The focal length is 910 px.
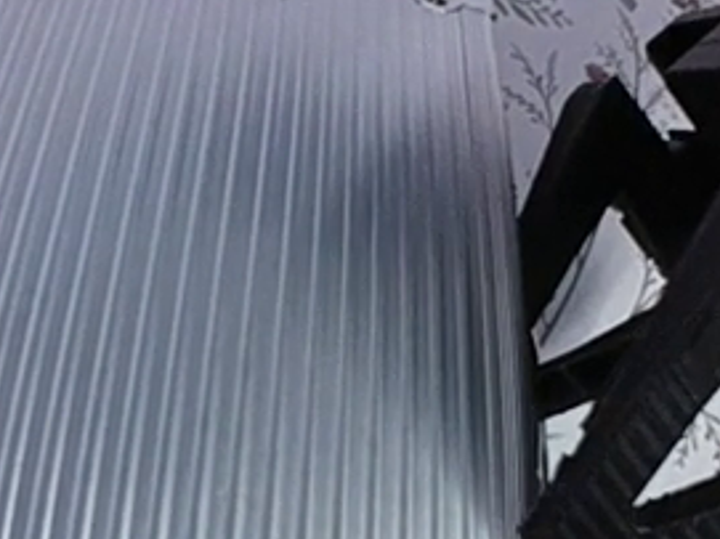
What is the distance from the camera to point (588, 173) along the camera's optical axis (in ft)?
0.616

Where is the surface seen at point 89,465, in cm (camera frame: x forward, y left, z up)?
(10.5, 3.3, -2.4)

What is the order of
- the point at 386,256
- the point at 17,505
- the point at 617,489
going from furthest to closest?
1. the point at 386,256
2. the point at 617,489
3. the point at 17,505

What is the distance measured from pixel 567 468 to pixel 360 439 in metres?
0.030

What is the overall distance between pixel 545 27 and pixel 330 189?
0.193 m

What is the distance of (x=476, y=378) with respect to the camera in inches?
5.41

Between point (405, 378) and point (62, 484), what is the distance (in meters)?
0.053

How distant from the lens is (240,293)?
5.04 inches

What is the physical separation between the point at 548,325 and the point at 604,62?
0.126 meters

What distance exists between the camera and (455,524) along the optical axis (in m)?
0.123

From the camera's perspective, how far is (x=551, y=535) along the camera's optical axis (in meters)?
0.122

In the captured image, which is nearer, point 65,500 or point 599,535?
point 65,500

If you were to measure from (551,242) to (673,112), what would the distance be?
6.09 inches

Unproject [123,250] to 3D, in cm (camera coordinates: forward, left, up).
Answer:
(12.4, 3.3, 0.3)

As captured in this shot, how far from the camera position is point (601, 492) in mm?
121

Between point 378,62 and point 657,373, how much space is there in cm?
8.2

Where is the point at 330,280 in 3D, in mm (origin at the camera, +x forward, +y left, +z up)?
(136, 4, -2)

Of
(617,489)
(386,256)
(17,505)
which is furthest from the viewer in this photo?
(386,256)

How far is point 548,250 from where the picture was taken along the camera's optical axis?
18.7cm

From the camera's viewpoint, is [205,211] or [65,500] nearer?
[65,500]

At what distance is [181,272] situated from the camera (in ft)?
0.414

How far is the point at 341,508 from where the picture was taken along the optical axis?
4.55 inches

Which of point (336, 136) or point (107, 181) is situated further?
point (336, 136)
